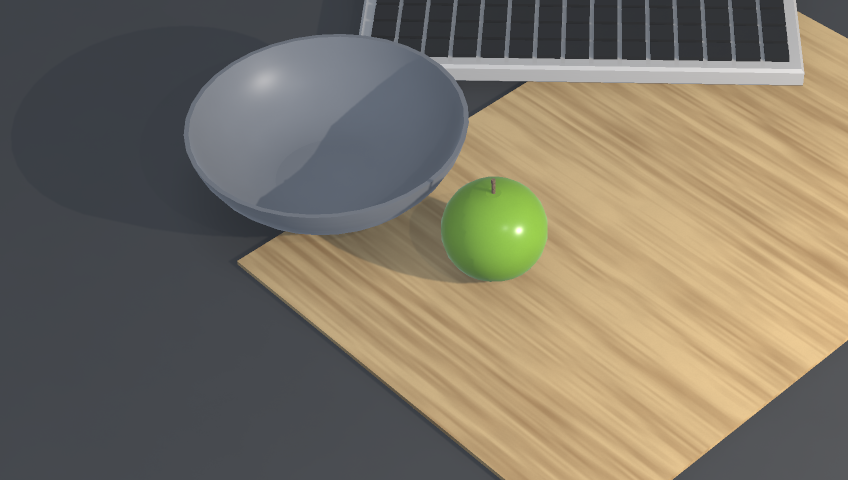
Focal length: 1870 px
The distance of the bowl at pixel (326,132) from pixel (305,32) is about 0.12 metres.
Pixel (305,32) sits 1.32 metres from the camera.
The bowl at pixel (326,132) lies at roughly 1.23 metres from the camera.
